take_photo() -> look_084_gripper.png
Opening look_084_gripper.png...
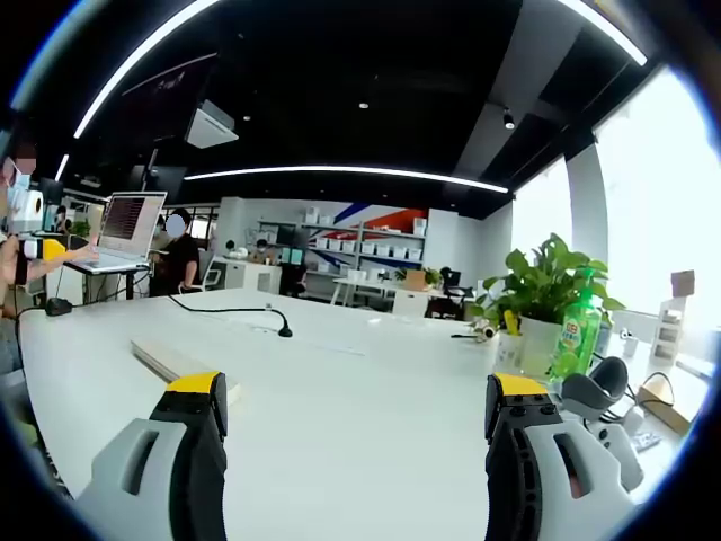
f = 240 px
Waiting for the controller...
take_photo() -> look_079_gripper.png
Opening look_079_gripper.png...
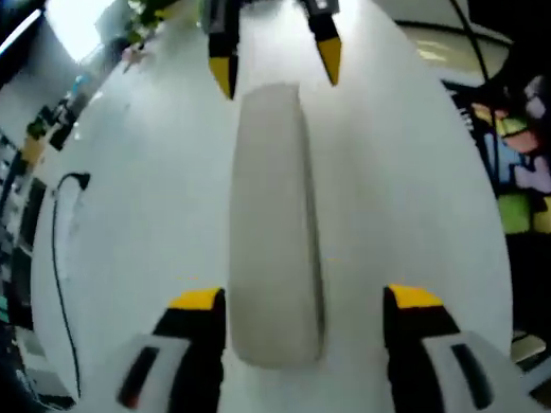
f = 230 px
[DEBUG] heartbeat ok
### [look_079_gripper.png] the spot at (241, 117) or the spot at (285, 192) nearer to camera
I'd say the spot at (285, 192).

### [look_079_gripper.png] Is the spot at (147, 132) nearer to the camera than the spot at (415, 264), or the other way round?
I'd say the spot at (415, 264).

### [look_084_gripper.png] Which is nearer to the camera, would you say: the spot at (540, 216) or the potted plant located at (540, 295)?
That's the potted plant located at (540, 295).

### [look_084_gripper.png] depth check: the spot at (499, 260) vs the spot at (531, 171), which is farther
The spot at (499, 260), I'd say.

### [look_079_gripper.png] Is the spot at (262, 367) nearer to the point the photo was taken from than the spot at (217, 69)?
Yes

